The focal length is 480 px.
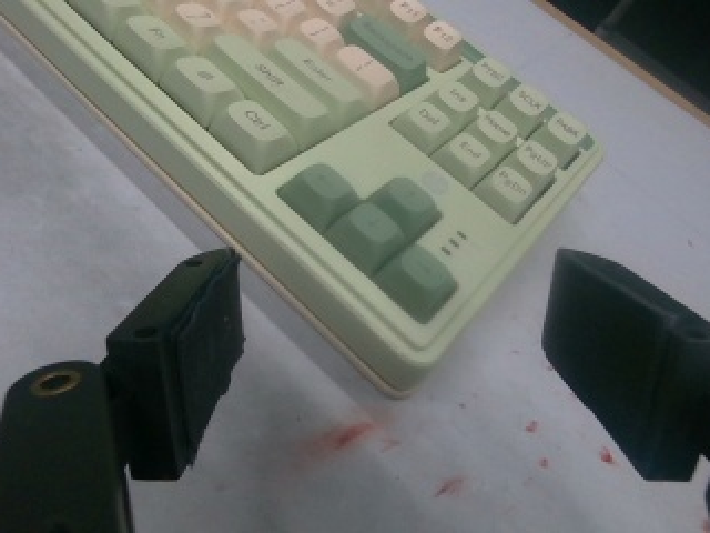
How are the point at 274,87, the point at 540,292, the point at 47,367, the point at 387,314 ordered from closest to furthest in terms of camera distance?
the point at 47,367, the point at 387,314, the point at 274,87, the point at 540,292

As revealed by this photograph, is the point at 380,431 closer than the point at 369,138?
Yes

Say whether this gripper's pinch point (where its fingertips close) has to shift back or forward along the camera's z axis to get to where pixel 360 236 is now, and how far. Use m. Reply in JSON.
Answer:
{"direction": "forward", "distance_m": 0.021}

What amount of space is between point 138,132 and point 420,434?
0.412 feet

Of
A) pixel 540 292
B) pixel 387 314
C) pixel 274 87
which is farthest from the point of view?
pixel 540 292

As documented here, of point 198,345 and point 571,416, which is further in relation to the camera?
point 571,416

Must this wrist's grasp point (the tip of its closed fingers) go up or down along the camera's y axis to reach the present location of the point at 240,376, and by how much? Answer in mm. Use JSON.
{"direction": "down", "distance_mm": 23}

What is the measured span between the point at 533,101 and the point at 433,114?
0.049 m

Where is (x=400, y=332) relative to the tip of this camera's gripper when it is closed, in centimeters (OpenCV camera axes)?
(0.3, 1.1, 1.6)

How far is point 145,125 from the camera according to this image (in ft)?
0.484

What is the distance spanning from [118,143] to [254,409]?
0.100 metres

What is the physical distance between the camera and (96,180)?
0.487ft

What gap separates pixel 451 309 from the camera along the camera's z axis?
0.137m

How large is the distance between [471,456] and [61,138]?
6.27 inches

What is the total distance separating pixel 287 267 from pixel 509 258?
7.2cm

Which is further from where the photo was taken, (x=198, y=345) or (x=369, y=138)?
(x=369, y=138)

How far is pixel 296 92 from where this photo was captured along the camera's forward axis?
0.159m

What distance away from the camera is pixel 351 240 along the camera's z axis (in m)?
0.135

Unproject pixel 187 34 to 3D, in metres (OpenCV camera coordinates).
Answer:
(-0.056, -0.078, 0.162)

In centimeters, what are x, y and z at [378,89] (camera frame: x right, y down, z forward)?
(0.9, -6.4, 17.5)

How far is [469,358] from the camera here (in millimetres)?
158

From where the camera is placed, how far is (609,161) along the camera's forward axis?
272mm

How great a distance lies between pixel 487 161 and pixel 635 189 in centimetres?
14.3

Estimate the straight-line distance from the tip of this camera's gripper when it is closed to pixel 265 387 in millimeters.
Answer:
46

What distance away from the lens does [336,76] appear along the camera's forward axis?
0.171 meters

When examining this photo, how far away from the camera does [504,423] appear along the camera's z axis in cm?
14.8

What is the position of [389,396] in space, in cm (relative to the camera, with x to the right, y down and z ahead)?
(1.0, 3.8, 14.0)
